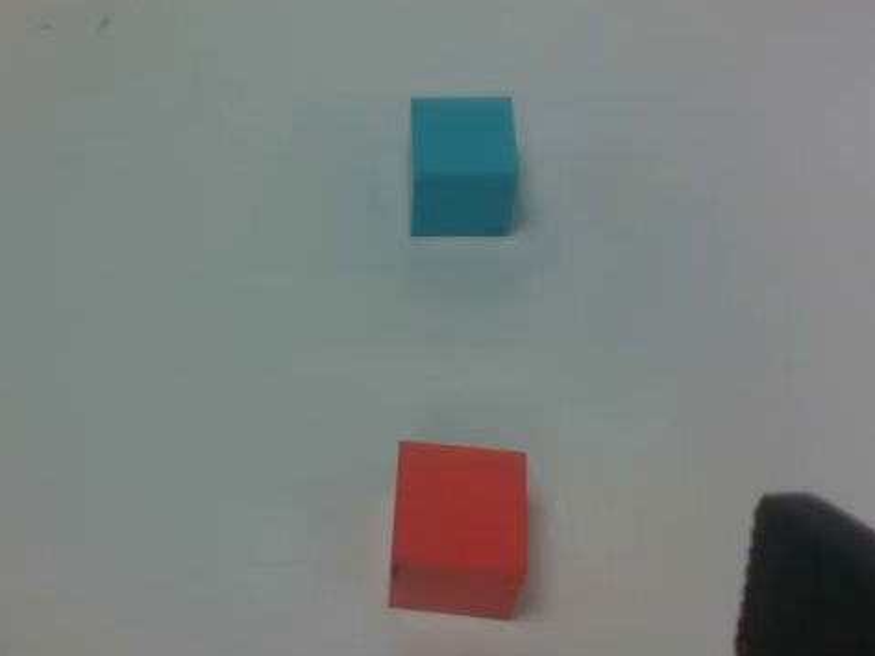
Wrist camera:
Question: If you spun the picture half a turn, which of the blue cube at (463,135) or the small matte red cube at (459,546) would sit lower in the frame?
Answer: The blue cube

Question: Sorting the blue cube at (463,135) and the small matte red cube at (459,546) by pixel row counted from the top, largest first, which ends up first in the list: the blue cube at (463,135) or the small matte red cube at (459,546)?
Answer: The small matte red cube

